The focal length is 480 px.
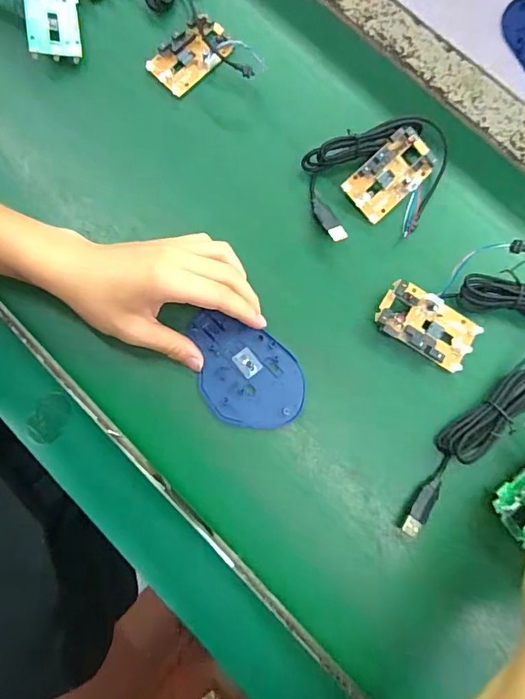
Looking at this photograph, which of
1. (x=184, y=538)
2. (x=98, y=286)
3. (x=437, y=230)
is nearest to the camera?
(x=98, y=286)

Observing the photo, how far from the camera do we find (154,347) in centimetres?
36.1

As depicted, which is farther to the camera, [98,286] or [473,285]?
[473,285]

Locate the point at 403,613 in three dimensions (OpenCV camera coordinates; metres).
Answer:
(0.103, 0.193, 0.378)

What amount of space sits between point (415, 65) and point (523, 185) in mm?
148

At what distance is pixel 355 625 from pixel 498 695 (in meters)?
0.106

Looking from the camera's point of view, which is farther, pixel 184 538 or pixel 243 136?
pixel 243 136

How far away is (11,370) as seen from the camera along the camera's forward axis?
0.376m

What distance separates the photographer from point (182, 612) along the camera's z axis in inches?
14.23

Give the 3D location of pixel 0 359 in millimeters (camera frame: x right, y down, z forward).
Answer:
(-213, 6, 377)

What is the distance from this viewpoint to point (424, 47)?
43.4 cm

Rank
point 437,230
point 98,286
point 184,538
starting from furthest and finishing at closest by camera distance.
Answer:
point 437,230, point 184,538, point 98,286

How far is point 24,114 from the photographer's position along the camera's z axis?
0.439m

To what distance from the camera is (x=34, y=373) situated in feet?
1.238

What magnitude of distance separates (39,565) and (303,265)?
1.052 ft

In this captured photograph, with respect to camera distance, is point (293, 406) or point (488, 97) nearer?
point (293, 406)

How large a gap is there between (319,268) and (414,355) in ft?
0.348

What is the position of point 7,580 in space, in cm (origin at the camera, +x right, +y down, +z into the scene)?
(-18.4, 16.4, 34.9)

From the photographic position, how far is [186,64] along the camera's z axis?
41.9 centimetres

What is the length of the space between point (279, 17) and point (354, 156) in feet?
0.538

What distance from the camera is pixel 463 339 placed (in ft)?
1.301

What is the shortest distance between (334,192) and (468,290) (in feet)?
0.453

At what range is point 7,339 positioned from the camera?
381 millimetres
